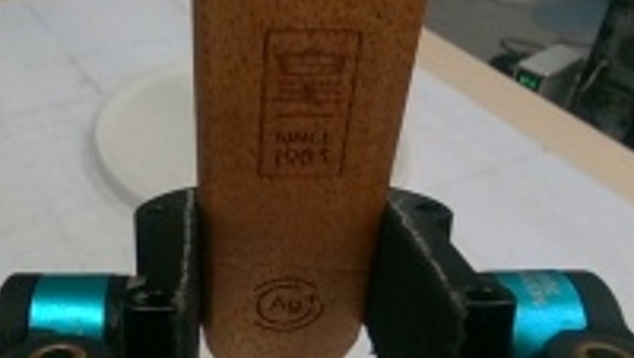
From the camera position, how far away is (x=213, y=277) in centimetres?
9.3

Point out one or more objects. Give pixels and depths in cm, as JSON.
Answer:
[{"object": "wooden spatula", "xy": [305, 159], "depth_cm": 8.7}]

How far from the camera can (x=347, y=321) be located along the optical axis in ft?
0.323

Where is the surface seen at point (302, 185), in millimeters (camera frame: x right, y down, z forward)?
(-2, 1, 89)

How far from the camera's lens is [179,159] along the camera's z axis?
0.422m

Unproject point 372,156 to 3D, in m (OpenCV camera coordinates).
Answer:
(0.007, -0.003, 0.089)

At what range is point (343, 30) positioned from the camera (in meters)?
0.080

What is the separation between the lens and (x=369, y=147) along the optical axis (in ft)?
0.288

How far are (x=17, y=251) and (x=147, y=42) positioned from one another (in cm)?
26.8

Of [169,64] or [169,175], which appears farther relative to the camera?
[169,64]

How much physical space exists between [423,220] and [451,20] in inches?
96.28

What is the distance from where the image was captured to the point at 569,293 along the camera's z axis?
3.22 inches

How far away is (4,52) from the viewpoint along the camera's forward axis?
52.7 centimetres

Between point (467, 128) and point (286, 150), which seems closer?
point (286, 150)

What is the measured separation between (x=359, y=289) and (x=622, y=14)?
1.743 m

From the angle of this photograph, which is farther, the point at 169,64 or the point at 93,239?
the point at 169,64

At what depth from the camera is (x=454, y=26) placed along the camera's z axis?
7.862ft

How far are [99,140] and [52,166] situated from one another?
0.034m
